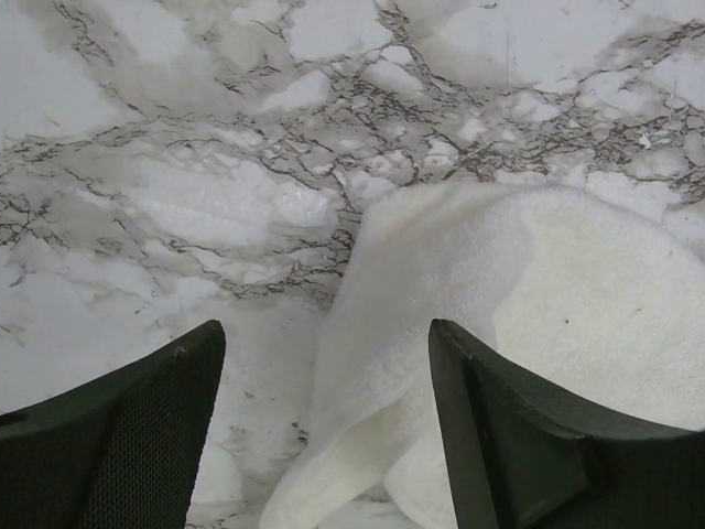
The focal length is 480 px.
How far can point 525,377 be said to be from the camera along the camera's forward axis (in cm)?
9.8

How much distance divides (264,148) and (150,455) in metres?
0.209

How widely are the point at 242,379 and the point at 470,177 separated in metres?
0.181

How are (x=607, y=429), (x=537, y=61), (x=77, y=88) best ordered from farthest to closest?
(x=537, y=61), (x=77, y=88), (x=607, y=429)

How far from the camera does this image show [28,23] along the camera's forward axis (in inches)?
9.98

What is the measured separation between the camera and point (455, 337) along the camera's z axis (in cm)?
12.5

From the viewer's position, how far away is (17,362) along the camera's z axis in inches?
10.44

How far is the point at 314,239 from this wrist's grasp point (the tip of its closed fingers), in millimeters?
135

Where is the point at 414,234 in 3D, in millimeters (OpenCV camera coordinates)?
(32, -16, 249)

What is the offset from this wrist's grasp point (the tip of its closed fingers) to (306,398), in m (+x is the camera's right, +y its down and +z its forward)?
(-0.019, 0.060, 0.136)

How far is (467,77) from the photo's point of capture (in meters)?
0.282

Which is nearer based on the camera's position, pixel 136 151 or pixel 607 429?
pixel 607 429

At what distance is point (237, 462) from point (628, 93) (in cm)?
32.8

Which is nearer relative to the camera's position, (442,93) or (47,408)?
(47,408)

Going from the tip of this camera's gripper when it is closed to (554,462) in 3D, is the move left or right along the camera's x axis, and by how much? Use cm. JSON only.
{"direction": "right", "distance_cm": 3.5}

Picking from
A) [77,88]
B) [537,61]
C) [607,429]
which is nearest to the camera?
[607,429]

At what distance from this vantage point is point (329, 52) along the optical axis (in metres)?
0.272

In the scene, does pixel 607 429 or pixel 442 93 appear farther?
pixel 442 93

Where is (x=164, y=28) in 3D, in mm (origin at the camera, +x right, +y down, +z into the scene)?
(-103, -130, 261)

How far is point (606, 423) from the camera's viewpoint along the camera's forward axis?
0.235 ft

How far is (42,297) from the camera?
26.4 cm

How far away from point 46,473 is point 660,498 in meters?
0.071

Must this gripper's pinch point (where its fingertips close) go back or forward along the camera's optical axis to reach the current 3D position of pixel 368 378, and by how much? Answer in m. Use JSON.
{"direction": "forward", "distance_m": 0.055}

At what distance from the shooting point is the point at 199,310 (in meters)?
0.275

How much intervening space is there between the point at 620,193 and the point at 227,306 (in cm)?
25.1

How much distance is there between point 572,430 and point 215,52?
0.267 meters

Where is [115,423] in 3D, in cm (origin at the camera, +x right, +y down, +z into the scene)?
(-3.9, 2.6, 7.7)
